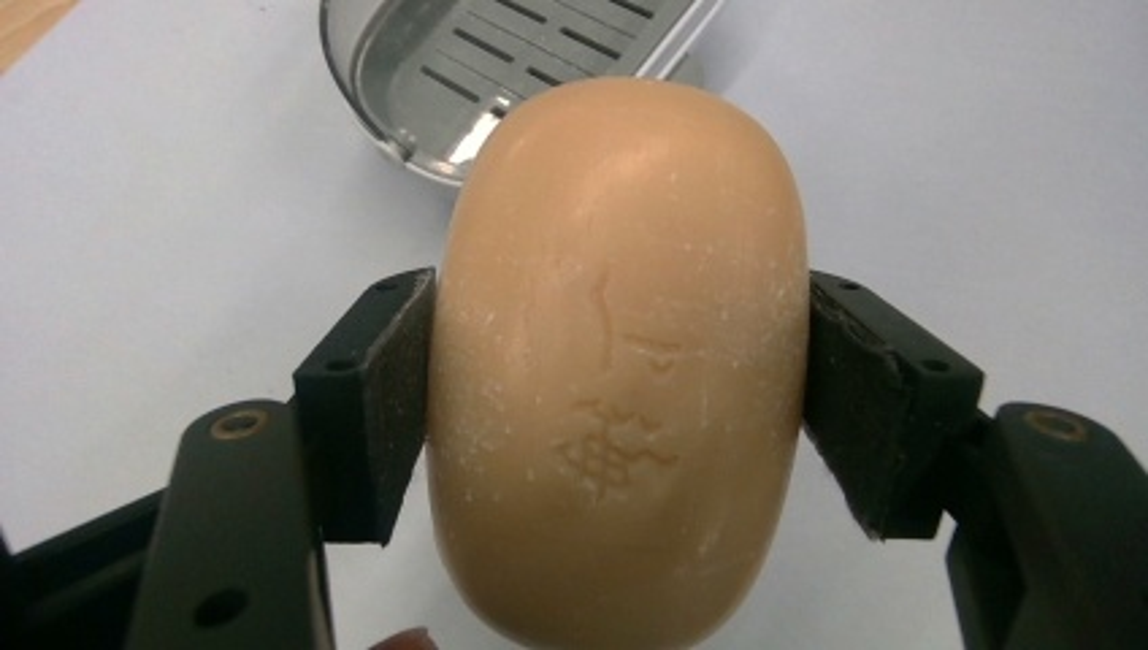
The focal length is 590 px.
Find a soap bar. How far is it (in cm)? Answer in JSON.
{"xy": [615, 366], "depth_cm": 7.7}
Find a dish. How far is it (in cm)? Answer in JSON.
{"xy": [475, 71], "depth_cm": 17.9}
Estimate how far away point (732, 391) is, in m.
0.080
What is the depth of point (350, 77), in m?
0.168
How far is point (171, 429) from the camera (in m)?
0.196
